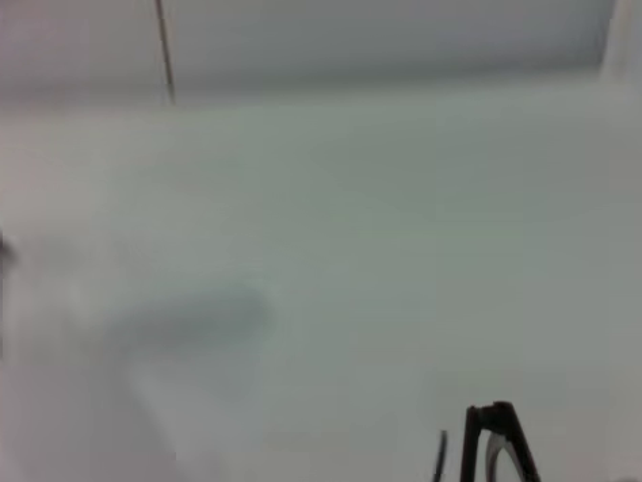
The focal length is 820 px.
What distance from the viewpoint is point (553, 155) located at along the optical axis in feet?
2.092

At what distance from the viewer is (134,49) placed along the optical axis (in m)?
0.703

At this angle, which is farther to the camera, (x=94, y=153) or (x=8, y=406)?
(x=94, y=153)

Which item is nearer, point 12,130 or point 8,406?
point 8,406

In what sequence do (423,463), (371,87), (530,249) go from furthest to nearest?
(371,87) → (530,249) → (423,463)

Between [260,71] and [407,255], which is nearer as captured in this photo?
[407,255]

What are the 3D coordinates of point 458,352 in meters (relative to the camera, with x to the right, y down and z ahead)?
(0.076, 0.062, 0.449)

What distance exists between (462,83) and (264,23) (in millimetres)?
183

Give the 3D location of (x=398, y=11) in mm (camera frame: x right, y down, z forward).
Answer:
(68, -200, 718)

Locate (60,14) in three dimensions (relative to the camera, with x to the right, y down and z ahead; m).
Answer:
(-0.208, -0.181, 0.676)

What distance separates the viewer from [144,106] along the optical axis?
0.678 meters

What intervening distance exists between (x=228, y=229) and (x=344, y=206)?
0.084m

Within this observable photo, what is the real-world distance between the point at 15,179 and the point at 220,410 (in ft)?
0.878

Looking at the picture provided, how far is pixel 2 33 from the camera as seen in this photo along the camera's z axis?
0.678 meters

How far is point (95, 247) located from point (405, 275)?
7.62 inches

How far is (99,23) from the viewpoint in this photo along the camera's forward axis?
68.6 centimetres

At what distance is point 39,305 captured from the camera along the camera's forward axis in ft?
1.541

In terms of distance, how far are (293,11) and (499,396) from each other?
41.1 centimetres

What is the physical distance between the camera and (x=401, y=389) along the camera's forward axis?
42.4 cm

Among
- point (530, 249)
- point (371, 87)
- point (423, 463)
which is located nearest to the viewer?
point (423, 463)

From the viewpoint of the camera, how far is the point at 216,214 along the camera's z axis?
55.5cm

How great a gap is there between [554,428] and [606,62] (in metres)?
0.458

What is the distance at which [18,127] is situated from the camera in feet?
2.114
